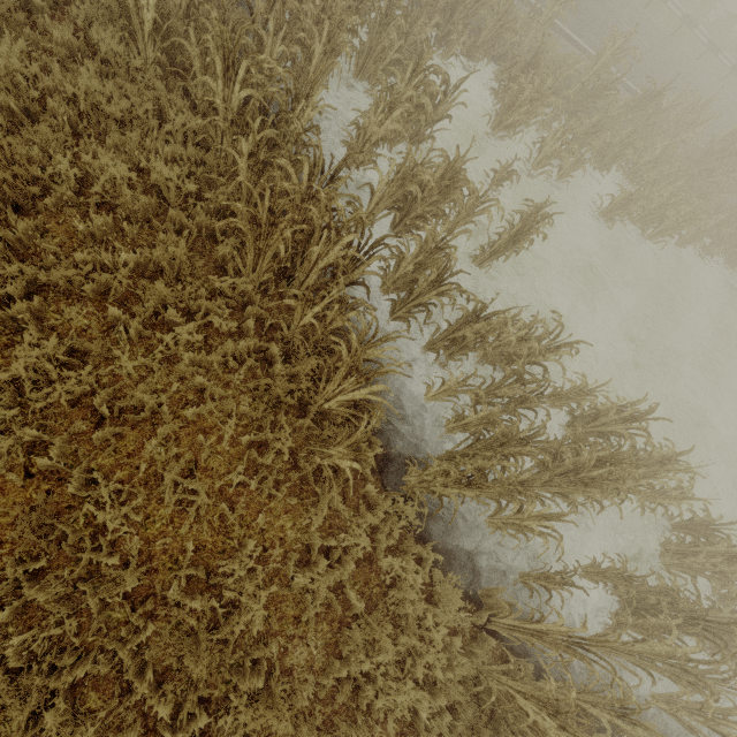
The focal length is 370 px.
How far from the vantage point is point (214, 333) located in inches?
191

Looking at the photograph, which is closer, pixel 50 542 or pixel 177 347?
pixel 50 542

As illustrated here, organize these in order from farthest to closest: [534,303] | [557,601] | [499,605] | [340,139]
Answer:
[534,303]
[340,139]
[557,601]
[499,605]

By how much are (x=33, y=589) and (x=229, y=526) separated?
1.69m

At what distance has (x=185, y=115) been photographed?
4.96 metres

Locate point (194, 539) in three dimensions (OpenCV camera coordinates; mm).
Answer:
(-1942, 1903, 4102)

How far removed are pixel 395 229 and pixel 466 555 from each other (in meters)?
5.55

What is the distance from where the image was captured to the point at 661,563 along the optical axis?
730 centimetres

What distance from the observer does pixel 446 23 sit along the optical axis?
8.84 metres

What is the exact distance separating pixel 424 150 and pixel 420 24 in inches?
83.4

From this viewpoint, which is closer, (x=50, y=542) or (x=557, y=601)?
(x=50, y=542)

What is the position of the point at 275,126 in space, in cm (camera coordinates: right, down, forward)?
(-122, -320, 487)

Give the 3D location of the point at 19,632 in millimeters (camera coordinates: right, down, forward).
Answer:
(-3131, 2367, 3301)

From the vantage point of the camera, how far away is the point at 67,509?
3.72 meters

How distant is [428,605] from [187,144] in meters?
7.10

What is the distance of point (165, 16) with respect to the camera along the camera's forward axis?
535 cm

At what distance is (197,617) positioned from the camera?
3916mm

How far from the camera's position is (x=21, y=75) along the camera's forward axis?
176 inches

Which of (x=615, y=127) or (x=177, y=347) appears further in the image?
(x=615, y=127)

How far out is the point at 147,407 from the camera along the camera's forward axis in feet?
13.3

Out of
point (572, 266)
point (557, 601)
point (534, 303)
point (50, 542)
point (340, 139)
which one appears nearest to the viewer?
point (50, 542)

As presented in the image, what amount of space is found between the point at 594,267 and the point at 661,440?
194 inches

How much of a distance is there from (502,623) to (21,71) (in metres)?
9.29
